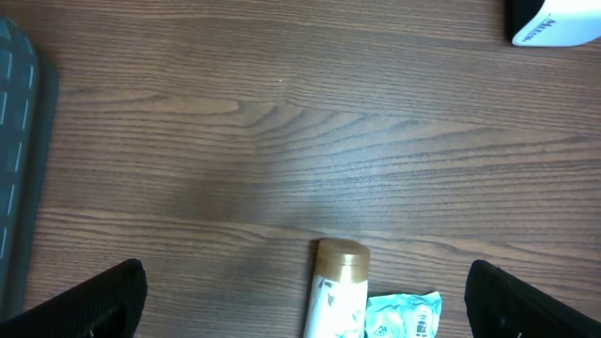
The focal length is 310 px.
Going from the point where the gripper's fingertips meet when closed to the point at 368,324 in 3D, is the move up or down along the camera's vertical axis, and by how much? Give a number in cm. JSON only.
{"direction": "down", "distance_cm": 10.9}

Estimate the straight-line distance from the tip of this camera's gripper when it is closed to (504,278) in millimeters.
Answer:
56

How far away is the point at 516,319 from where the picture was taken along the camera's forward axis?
69 mm

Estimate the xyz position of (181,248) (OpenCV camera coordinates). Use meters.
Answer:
(-0.119, 0.077, 0.300)

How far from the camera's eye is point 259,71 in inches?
12.36

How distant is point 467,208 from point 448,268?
65mm

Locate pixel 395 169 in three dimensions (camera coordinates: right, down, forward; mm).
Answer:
(96, -1, 313)

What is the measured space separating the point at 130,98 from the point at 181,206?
0.122 metres

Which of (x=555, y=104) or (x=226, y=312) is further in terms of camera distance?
(x=555, y=104)

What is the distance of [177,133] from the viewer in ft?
1.007

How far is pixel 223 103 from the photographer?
311 mm

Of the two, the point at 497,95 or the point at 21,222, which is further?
the point at 497,95

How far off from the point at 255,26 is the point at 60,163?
9.47 inches

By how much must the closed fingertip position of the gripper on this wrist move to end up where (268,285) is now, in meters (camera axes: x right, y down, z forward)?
(-0.032, 0.081, 0.206)

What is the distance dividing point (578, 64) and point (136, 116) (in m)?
0.472

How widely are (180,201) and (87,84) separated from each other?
6.03 inches

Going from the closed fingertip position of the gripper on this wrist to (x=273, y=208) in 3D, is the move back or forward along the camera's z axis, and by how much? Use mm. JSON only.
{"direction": "forward", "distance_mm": 211}

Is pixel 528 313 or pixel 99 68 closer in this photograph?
pixel 528 313

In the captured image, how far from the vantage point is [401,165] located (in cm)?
31.3

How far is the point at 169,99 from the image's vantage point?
0.309 metres

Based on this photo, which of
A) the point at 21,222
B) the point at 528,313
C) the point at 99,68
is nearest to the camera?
the point at 528,313

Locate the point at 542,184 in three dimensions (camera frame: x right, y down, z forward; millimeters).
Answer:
(253, 15, 318)

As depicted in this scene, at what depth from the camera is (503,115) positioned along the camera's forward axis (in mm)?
321

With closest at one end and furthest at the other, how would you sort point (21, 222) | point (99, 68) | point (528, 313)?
point (528, 313) → point (21, 222) → point (99, 68)

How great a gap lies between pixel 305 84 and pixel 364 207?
139 millimetres

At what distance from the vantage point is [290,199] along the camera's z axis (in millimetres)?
307

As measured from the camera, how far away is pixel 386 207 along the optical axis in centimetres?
31.0
